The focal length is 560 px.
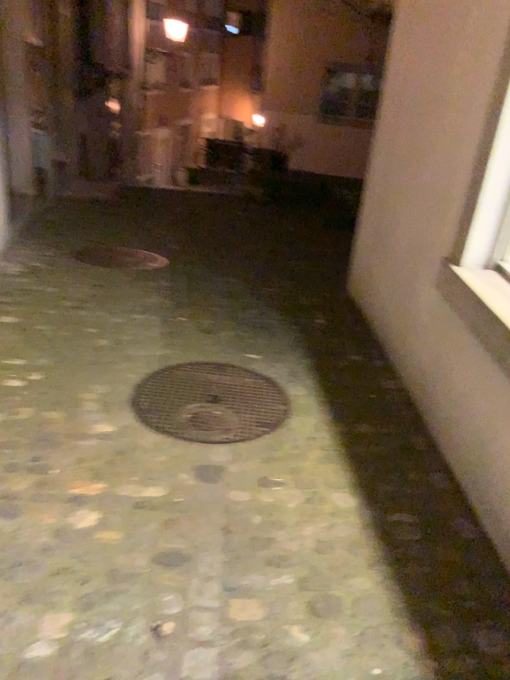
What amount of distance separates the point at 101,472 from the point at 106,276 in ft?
7.32

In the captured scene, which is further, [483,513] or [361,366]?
[361,366]

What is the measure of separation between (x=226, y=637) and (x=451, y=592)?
67 cm

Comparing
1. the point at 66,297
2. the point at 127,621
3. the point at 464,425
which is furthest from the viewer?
the point at 66,297

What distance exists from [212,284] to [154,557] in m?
2.64

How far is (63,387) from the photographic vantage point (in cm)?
246

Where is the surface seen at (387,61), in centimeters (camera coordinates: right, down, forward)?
(75, -153, 317)

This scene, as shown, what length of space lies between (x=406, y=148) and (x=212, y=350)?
140 centimetres

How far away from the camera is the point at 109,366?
2.69 metres

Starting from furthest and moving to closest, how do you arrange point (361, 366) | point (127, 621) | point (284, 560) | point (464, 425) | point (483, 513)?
point (361, 366) > point (464, 425) > point (483, 513) > point (284, 560) > point (127, 621)

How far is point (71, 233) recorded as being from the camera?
16.2 feet

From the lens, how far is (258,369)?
285cm

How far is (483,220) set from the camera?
1886 millimetres

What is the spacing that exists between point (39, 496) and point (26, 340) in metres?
1.23

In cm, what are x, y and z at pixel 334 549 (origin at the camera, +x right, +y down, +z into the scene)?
(25, 66, 172)

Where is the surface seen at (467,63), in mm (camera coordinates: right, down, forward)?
(789, -994, 2082)

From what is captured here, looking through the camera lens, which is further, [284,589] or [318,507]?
[318,507]

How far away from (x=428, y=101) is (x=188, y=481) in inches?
75.0

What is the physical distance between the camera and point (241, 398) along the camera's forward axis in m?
2.56

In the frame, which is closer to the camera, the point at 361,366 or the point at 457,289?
the point at 457,289

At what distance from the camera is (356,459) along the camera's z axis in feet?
7.17

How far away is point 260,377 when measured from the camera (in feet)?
9.07

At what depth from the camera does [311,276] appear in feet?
15.0
